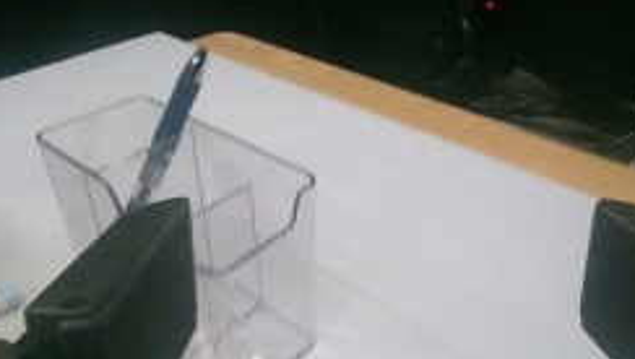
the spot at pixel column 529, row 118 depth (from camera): 205 centimetres
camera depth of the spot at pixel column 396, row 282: 33 centimetres
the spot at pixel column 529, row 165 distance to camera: 48 centimetres
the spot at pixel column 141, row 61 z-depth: 63 centimetres
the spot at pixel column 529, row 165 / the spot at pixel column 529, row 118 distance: 169 centimetres
